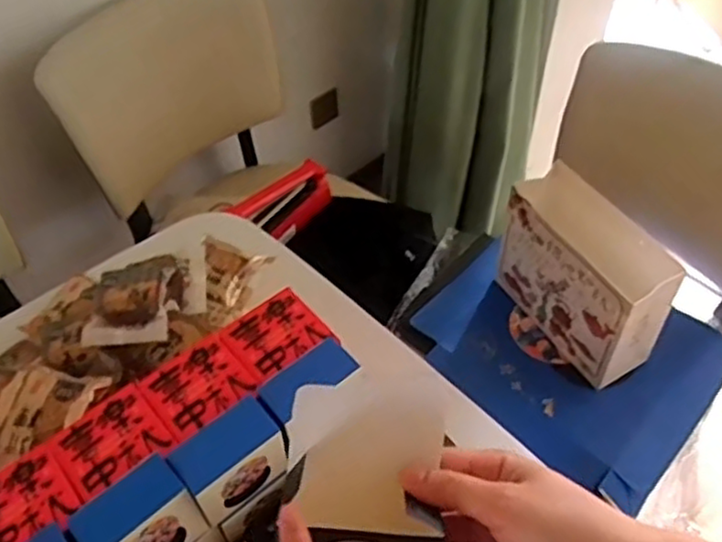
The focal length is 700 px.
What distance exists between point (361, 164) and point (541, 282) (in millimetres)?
846

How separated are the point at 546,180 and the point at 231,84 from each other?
63.4 cm

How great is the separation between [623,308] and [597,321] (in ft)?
0.219

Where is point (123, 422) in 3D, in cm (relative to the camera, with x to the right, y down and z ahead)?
(-20.7, 13.2, 60.5)

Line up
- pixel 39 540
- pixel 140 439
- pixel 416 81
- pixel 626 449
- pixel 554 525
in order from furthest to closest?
pixel 416 81 > pixel 626 449 > pixel 140 439 > pixel 39 540 > pixel 554 525

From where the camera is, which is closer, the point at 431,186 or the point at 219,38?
the point at 219,38

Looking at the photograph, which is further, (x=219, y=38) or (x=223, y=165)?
(x=223, y=165)

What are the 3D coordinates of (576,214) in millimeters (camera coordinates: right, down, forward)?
(323, -85, 1052)

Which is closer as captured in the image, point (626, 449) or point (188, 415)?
point (188, 415)

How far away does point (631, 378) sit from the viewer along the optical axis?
1.068m

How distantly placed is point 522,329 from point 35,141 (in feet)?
3.001

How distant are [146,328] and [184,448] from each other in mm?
229

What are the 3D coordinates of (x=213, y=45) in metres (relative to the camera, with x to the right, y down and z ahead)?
(-0.273, -0.417, 1.287)

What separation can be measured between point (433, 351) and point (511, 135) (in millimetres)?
555

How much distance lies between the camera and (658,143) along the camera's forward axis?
3.572 ft

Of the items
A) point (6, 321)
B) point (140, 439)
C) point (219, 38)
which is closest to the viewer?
point (140, 439)

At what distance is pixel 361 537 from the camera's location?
35.4cm

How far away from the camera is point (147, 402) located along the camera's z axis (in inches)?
24.35

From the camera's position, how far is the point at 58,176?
4.228 feet

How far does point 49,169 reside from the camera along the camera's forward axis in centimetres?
127.7

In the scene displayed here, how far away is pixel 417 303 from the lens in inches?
48.16

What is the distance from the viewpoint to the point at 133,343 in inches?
30.05

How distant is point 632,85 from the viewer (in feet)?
3.530
